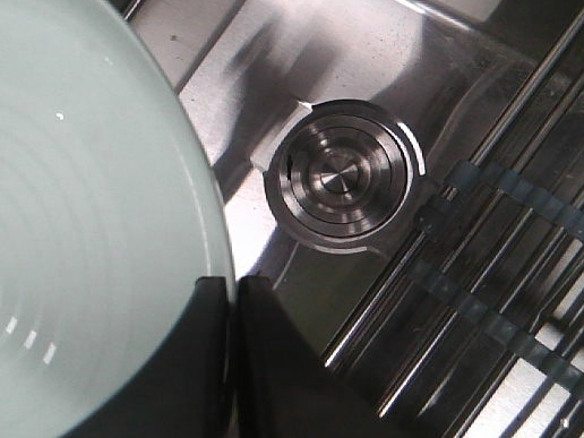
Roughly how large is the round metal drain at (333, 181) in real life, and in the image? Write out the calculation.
Physical size ~ 12.2 cm
Endpoints: (288, 230), (392, 119)
Size in the image = sqrt((392 - 288)**2 + (230 - 119)**2) = 152 px
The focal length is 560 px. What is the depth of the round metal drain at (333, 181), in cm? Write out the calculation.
Distance from the camera = focal length * physical size / size in the image = 560 * 12.2 / 152 = 44.9 cm
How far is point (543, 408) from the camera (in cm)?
31.1
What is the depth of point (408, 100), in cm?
45.4
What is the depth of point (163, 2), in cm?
51.5
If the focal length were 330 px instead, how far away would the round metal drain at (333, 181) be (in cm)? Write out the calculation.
Distance from the camera = focal length * physical size / size in the image = 330 * 12.2 / 152 = 26.5 cm
